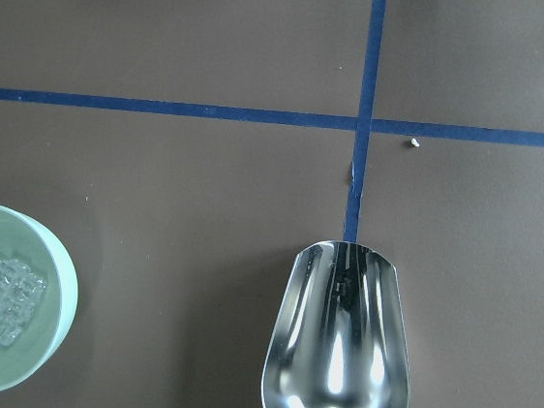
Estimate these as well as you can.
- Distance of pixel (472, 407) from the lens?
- 32.2 centimetres or so.
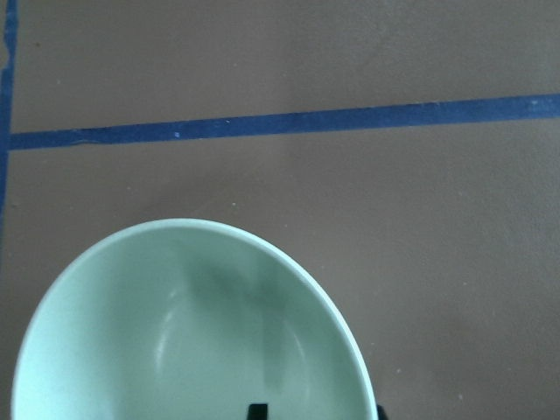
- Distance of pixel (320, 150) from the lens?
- 18.9 centimetres or so.
